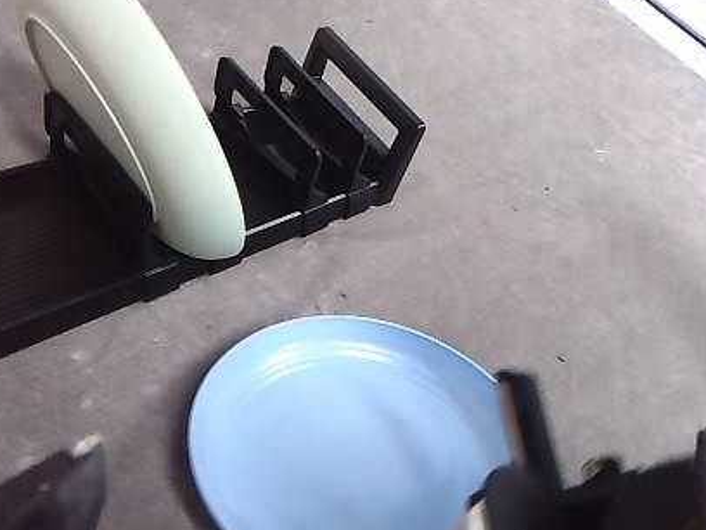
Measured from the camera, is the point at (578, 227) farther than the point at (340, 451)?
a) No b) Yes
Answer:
b
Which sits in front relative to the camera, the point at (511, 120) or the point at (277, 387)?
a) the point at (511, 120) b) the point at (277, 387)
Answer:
b
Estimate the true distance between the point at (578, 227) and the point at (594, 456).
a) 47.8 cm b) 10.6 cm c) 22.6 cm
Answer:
c
